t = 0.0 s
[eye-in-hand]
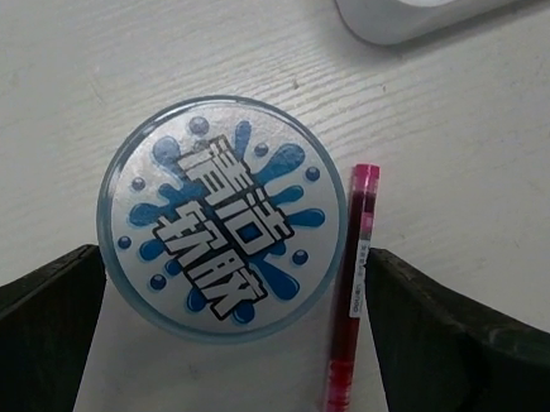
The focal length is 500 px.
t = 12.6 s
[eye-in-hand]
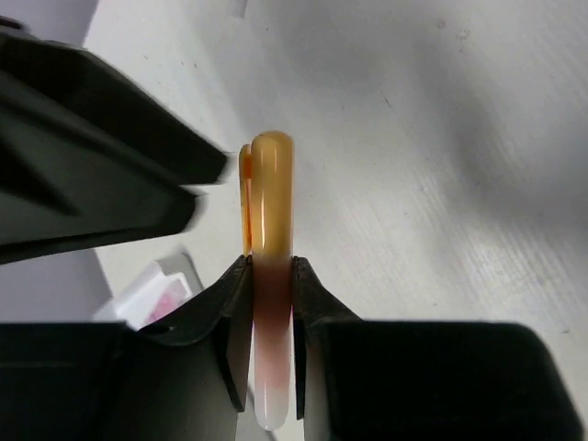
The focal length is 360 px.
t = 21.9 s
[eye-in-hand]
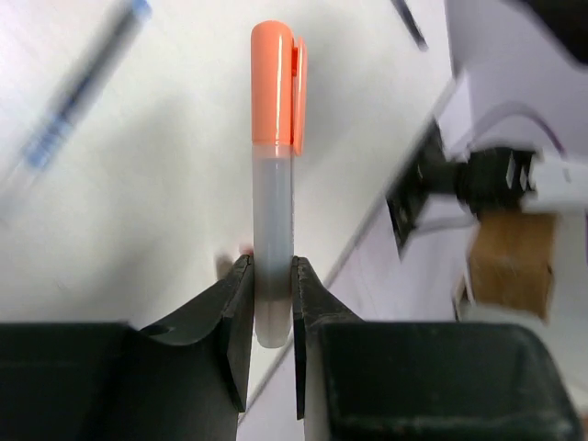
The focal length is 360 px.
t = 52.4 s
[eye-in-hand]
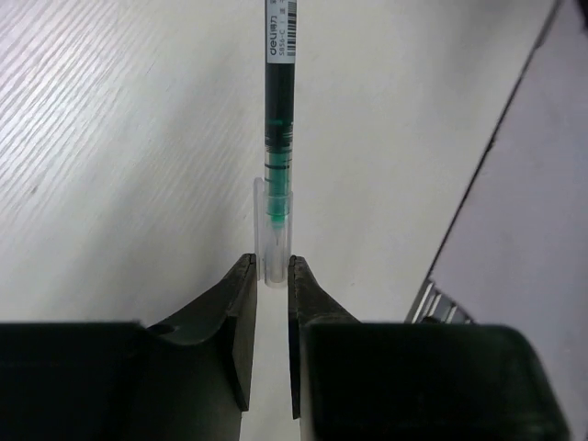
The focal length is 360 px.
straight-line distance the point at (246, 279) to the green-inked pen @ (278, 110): 55 mm
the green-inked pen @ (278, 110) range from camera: 117 mm
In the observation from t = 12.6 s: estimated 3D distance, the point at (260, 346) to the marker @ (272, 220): 48 mm
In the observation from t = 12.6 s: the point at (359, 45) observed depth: 245 mm
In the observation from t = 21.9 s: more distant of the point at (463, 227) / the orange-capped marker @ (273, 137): the point at (463, 227)
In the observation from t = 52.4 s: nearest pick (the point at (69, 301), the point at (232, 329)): the point at (232, 329)
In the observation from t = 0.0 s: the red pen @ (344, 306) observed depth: 193 mm
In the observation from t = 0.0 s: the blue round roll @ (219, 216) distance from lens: 129 mm
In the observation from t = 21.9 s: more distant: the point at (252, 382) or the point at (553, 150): the point at (553, 150)
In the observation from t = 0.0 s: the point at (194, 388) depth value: 193 mm
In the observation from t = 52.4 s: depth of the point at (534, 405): 29 mm
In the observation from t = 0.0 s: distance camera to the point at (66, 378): 118 mm
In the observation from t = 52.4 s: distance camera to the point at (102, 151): 198 mm
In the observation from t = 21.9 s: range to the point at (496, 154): 459 mm
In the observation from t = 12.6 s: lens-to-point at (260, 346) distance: 133 mm
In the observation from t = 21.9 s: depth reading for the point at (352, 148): 411 mm
